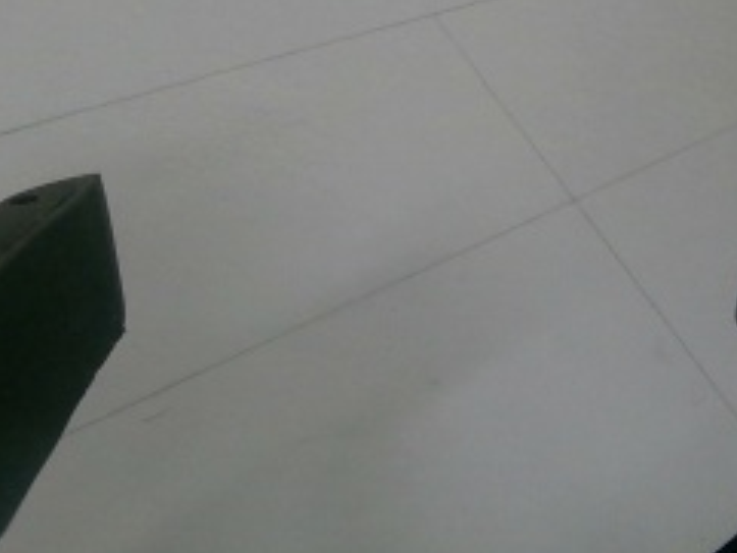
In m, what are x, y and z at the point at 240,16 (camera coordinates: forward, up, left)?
(0.234, 0.093, 0.046)

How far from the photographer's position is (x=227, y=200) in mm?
198

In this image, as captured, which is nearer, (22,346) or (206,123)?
(22,346)

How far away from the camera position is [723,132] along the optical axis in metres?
0.25

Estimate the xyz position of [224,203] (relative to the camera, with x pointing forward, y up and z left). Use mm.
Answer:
(198, 22, 43)

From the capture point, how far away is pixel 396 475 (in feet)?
0.56

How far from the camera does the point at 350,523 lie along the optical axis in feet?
0.54

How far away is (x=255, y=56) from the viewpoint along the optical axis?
0.23 metres

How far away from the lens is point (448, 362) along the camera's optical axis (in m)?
0.19

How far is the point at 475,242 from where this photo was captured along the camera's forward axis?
0.682 ft

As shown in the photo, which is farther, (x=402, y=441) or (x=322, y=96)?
(x=322, y=96)

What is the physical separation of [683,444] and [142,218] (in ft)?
0.55

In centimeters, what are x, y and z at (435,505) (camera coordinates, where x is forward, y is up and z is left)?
(16.9, -5.8, -1.7)

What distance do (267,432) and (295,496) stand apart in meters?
0.02

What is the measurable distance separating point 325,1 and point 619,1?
12.8cm

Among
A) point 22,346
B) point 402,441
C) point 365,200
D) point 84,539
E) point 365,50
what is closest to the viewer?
point 22,346

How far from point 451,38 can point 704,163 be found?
10.6cm

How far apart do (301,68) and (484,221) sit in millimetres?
83

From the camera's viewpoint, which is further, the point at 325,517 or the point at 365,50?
the point at 365,50

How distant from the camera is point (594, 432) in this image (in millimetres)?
186

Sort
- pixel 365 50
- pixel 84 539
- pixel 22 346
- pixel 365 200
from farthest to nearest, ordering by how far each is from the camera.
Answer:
pixel 365 50 → pixel 365 200 → pixel 84 539 → pixel 22 346

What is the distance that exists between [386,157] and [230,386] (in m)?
0.09

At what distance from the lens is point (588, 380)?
0.634 feet
